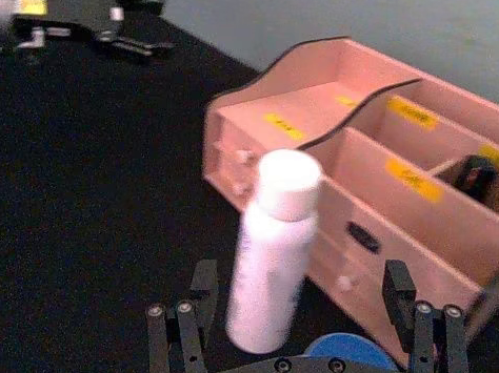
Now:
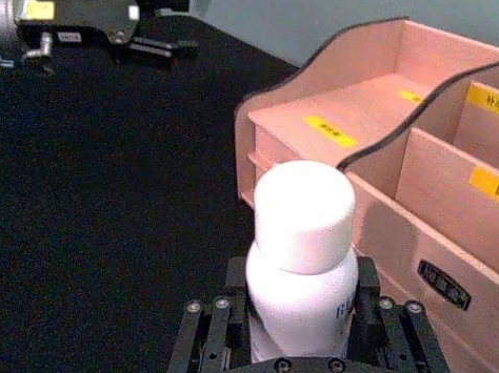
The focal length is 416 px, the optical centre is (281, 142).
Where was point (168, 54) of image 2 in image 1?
[148, 53]
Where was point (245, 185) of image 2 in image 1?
[210, 167]
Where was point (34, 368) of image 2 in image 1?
[48, 306]
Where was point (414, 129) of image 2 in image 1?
[348, 128]
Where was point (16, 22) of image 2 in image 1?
[11, 15]
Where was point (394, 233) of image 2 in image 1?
[331, 203]
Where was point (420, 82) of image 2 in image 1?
[355, 90]
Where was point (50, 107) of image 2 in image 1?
[20, 93]
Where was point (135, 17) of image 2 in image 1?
[118, 18]
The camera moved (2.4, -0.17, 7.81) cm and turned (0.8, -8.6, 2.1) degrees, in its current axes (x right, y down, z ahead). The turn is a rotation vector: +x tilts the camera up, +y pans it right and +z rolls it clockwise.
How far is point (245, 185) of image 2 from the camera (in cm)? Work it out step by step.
In image 1: (210, 167)
Lens distortion: small
With the camera's turn undone = (210, 167) rotated by (-0.8, 8.6, -2.1) degrees = (274, 174)
Shift in x = 274 - 245 = 29 px
Pixels from centre = 274 - 281 = -7 px
Depth = (focal length * move right - pixels from centre * move ahead) / shift = (416 * 2.4 - (-7) * 7.81) / 29 = (998.4 - (-54.67)) / 29 = 1053.07 / 29 = 36.3 cm
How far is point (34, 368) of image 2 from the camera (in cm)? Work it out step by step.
In image 1: (48, 306)
Lens distortion: small
With the camera's turn undone = (48, 306) rotated by (-0.8, 8.6, -2.1) degrees = (129, 308)
Shift in x = 129 - 34 = 95 px
Pixels from centre = 129 - 281 = -152 px
Depth = (focal length * move right - pixels from centre * move ahead) / shift = (416 * 2.4 - (-152) * 7.81) / 95 = (998.4 - (-1187.12)) / 95 = 2185.52 / 95 = 23.0 cm
